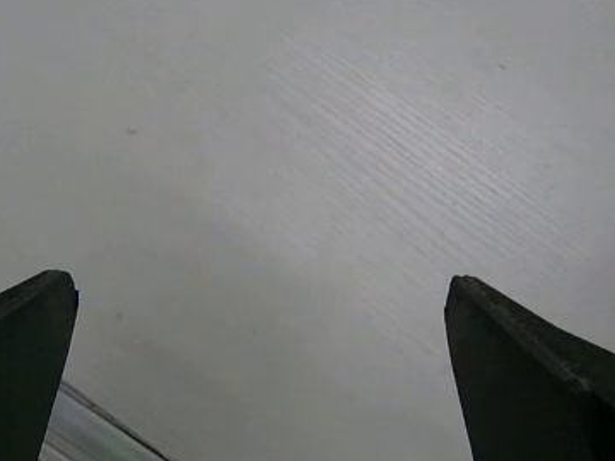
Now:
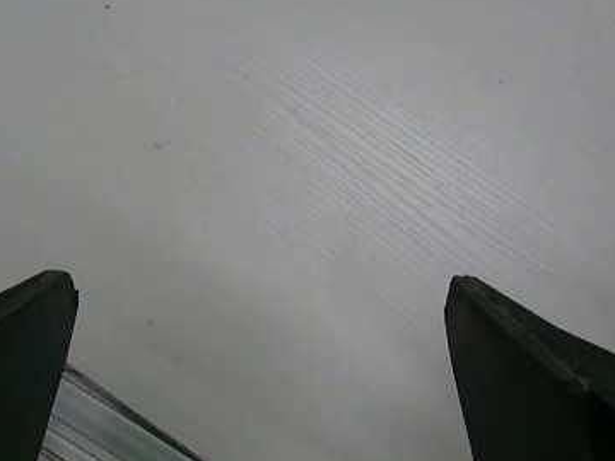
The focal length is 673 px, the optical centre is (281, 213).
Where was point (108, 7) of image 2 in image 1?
out of view
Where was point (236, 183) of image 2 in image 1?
[213, 172]
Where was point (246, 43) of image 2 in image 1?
[227, 23]
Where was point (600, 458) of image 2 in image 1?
on the gripper
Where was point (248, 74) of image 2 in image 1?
[228, 56]
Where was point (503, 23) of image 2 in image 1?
[506, 1]
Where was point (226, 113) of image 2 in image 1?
[204, 98]
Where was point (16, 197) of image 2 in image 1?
out of view
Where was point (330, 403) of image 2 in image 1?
[307, 406]
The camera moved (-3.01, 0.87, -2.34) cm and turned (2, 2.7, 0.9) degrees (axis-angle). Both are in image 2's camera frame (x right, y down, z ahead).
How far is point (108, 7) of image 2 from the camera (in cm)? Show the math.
Same point in image 1: out of view, so can't triangulate
Depth ≈ 41.2 cm
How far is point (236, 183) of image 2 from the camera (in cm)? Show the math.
Same point in image 1: (213, 172)
Lens distortion: small
With the camera's turn undone = (213, 172) rotated by (-2, -2.7, -0.9) degrees = (180, 197)
Shift in x = 180 − 236 = -56 px
Pixels from centre = 180 − 281 = -101 px
Depth = (focal length × move right − pixels from centre × move ahead) / shift = (673 × (-3.01) − (-101) × (-2.34)) / (-56) = (-2025.73 − 236.34) / (-56) = -2262.07 / (-56) = 40.4 cm
